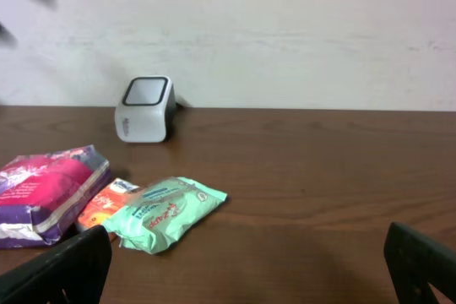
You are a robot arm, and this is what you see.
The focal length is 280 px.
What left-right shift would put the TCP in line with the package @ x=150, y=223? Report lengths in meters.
0.096 m left

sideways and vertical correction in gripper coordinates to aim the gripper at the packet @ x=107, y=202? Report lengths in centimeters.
15.9 cm left / 11.5 cm down

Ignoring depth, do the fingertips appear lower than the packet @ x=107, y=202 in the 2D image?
yes

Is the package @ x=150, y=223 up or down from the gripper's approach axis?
down

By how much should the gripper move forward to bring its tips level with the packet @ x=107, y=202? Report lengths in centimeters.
19.1 cm

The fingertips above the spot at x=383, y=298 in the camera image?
yes

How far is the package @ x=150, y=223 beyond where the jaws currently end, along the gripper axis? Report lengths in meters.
0.152 m

